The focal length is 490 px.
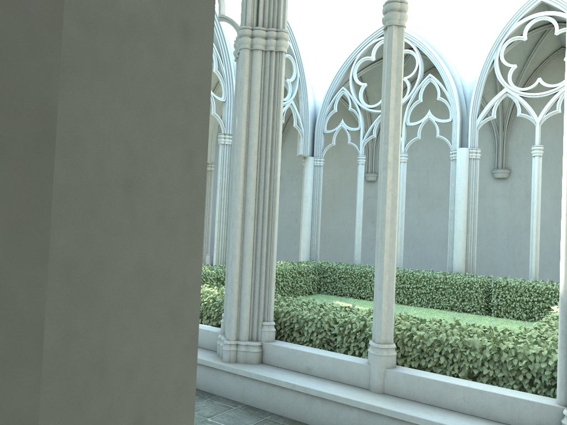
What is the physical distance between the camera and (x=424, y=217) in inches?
684

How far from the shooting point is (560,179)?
14969mm

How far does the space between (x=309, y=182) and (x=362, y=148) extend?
1.92m

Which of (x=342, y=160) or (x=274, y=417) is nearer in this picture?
(x=274, y=417)

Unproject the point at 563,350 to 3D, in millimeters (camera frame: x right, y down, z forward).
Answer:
(2138, 1053, 3744)

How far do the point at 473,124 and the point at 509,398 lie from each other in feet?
32.1

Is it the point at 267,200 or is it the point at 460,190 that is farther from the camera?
the point at 460,190

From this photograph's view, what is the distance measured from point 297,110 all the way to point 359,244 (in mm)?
4286

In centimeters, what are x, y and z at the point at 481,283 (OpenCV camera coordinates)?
(448, 161, 1110)

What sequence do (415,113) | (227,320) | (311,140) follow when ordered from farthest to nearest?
(415,113) > (311,140) > (227,320)

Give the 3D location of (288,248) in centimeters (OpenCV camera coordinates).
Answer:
(22, 153, 2071)

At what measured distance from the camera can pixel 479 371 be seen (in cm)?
445

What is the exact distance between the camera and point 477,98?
40.7ft

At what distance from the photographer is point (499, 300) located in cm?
1086

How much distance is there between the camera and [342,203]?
19.3 m

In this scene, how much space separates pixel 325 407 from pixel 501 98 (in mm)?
10213

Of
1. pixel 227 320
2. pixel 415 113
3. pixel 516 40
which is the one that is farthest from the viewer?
pixel 415 113

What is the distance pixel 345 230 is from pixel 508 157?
20.9 feet

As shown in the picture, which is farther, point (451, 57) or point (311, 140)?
point (311, 140)

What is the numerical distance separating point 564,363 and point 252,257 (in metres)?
3.08

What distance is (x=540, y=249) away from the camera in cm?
1518

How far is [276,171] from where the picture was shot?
216 inches

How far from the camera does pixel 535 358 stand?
4326 mm
